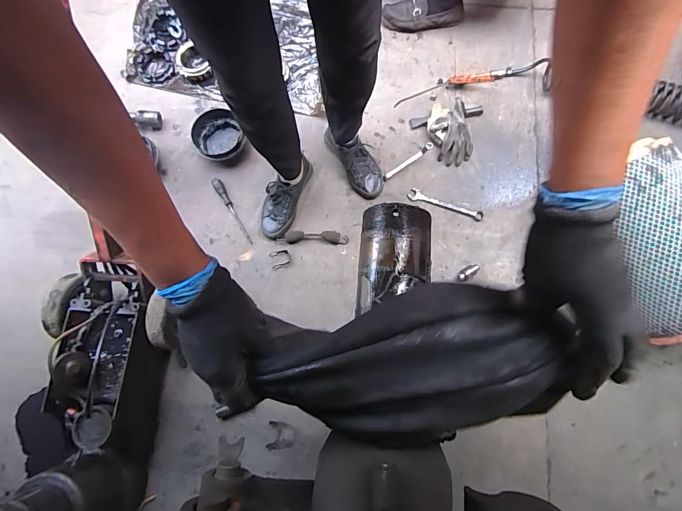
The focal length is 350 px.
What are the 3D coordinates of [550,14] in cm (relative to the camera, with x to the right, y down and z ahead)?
(68.6, -79.0, 115.7)

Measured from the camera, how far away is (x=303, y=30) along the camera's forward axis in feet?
3.953

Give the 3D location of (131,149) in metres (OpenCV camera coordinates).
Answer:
(-0.169, -0.085, 0.285)

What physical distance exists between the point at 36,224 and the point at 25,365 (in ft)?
1.354

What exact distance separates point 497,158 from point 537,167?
4.55 inches

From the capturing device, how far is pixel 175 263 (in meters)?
0.290

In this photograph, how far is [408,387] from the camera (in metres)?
0.307

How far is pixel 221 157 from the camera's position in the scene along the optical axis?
3.500 feet

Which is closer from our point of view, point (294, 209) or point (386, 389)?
point (386, 389)

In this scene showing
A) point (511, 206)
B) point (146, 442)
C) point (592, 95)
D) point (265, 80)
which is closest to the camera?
point (592, 95)

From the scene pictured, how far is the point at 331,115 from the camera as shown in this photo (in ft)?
3.074

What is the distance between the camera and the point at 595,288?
271 millimetres

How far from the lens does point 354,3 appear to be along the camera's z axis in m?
0.571

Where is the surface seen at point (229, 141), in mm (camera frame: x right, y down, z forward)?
(-352, -358, 1109)

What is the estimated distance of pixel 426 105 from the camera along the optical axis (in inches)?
44.47

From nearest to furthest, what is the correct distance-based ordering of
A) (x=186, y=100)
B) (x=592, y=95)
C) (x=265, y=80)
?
(x=592, y=95) < (x=265, y=80) < (x=186, y=100)

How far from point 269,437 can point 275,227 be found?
55.8 centimetres

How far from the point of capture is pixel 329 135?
3.486 ft

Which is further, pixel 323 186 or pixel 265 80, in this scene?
pixel 323 186

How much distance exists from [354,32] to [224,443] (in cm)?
97.0

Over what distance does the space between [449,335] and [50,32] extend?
14.73 inches

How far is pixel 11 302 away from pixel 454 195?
132.6 cm

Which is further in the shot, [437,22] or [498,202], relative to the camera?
[437,22]
